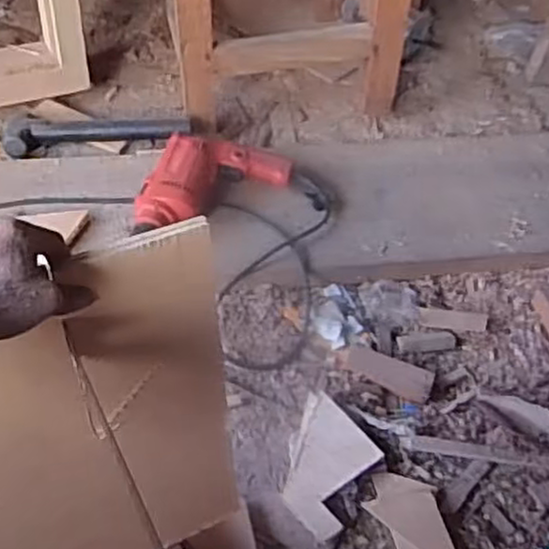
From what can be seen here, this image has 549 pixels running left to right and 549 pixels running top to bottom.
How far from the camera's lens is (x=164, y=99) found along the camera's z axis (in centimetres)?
135.6

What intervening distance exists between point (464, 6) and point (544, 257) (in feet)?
2.531

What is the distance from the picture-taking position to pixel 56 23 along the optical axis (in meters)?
1.212

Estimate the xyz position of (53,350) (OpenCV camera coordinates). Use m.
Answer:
(-0.165, 0.057, 0.521)

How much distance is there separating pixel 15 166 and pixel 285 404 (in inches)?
22.26

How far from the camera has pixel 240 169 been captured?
1.101m

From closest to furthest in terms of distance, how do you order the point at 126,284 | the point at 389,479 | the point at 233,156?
the point at 126,284 → the point at 389,479 → the point at 233,156

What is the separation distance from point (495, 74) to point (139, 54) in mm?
691

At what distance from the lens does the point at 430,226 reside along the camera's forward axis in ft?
3.810

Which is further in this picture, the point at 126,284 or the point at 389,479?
the point at 389,479

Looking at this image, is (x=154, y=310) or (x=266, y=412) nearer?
(x=154, y=310)

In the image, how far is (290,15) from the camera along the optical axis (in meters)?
1.663

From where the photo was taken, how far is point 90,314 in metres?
0.533

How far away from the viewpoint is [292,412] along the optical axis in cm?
90.6

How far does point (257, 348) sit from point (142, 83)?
649mm

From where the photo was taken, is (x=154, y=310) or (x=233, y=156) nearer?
(x=154, y=310)

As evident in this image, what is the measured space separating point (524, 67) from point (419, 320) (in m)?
0.715

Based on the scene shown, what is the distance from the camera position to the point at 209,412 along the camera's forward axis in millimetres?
641

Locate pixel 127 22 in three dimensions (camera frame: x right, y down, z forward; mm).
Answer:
(-302, -494, 1508)

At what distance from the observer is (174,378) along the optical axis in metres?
0.603

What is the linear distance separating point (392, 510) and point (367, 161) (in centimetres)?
61.5

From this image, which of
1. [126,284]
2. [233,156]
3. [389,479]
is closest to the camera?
[126,284]

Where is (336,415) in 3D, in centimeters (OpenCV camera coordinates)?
(7.2, 17.2, 86.8)
